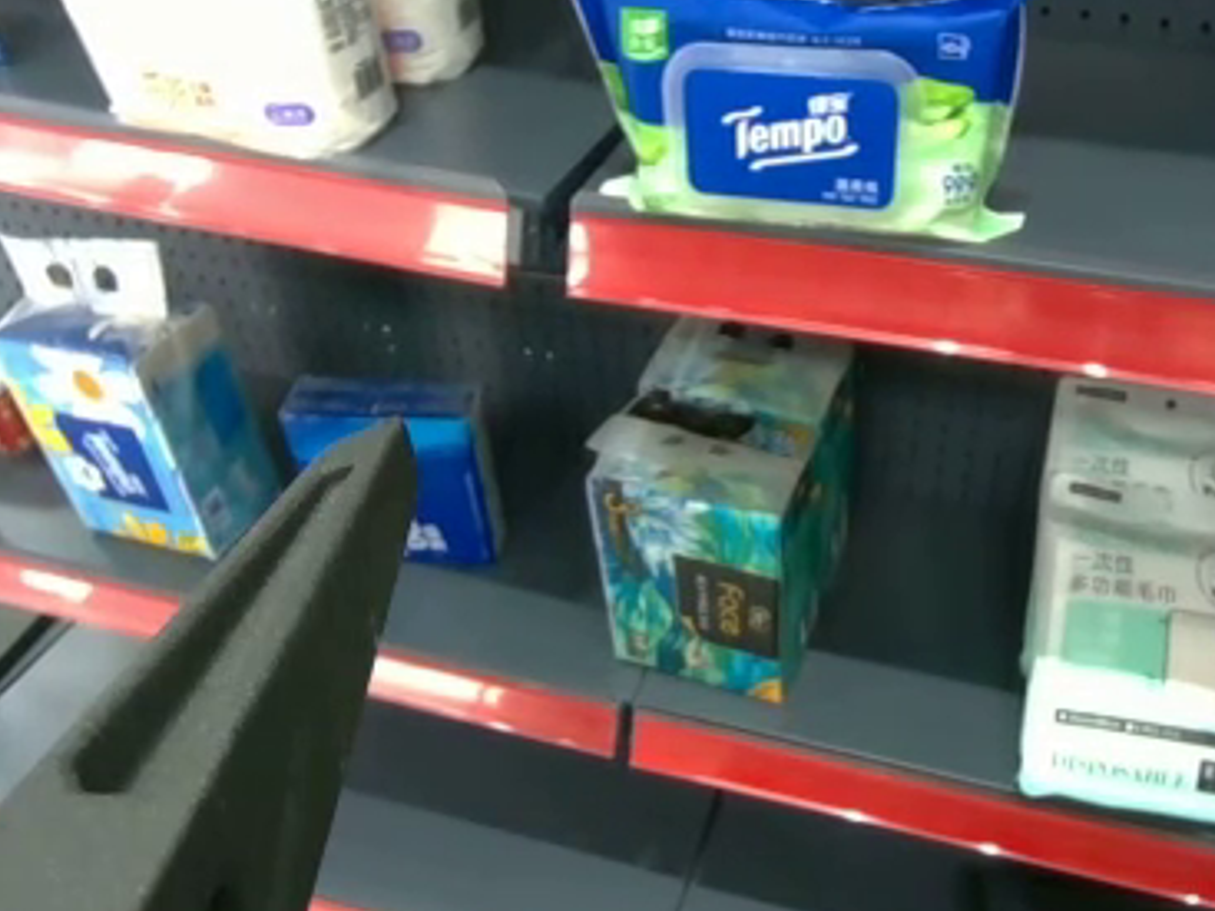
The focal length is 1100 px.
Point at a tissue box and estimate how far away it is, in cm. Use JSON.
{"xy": [332, 409], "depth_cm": 77.0}
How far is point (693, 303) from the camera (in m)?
0.522
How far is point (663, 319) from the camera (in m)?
0.888
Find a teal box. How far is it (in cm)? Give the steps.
Pixel: (124, 382)
Edge pixels: (51, 466), (234, 372)
Size in the image = sqrt((234 - 51)^2 + (466 - 372)^2) = 206 px
Real size ≈ 15.3 cm
Depth = focal length * real size / size in the image = 1100 * 15.3 / 206 = 81.7 cm
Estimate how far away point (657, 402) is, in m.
0.729
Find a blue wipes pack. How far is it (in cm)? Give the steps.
Pixel: (809, 110)
Edge pixels: (611, 92), (1012, 109)
Size in the image = sqrt((1012 - 611)^2 + (109 - 92)^2) = 401 px
Real size ≈ 17.8 cm
Depth = focal length * real size / size in the image = 1100 * 17.8 / 401 = 48.8 cm
